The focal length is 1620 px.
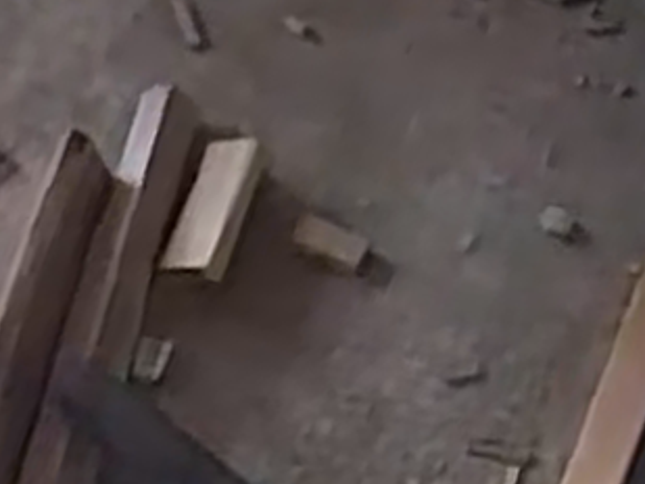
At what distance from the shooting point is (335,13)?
55.04 inches

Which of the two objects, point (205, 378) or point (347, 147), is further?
point (347, 147)

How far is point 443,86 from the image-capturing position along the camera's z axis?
4.591ft

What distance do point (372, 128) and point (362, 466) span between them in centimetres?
33.5

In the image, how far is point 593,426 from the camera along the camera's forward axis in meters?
1.193

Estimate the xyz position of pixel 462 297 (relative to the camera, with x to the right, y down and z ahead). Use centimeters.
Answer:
(11.0, 4.4, 126.9)

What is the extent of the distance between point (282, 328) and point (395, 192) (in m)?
0.158

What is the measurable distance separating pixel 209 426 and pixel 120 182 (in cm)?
21.8

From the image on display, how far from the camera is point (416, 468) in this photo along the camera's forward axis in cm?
118.1

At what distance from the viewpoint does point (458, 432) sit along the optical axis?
1198mm

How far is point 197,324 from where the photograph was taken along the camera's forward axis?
48.94 inches

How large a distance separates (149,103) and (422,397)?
1.047ft

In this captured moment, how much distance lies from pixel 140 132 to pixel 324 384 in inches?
9.92

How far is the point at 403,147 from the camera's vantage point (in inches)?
53.99

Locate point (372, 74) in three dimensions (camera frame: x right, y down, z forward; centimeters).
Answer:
(4.3, -14.4, 139.0)

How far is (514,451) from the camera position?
1.191 m

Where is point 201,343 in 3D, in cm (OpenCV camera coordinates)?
(-9.0, 7.6, 123.5)

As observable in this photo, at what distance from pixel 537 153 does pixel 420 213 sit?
110mm

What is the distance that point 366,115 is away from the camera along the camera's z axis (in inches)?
55.14
